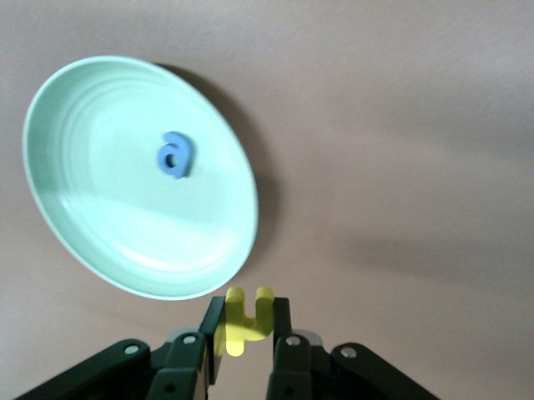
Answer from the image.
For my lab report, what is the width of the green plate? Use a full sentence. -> Side to side, the width of the green plate is about 195 mm.
